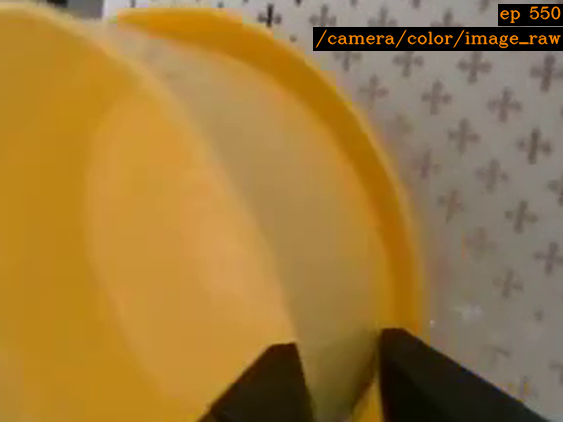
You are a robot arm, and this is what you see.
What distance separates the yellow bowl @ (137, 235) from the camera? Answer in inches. The camera's distance to the yellow bowl @ (137, 235) comes out to 6.4 inches.
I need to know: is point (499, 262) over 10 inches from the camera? Nope.
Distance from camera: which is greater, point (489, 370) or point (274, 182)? Comparing point (489, 370) with point (274, 182), the object at greater depth is point (489, 370).
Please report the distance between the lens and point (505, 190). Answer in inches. Seen from the camera, point (505, 190) lies at a depth of 5.7 inches.
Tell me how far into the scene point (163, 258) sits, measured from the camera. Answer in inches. The estimated depth of point (163, 258) from the camera is 6.4 inches.
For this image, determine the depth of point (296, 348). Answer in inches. Point (296, 348) sits 3.8 inches from the camera.
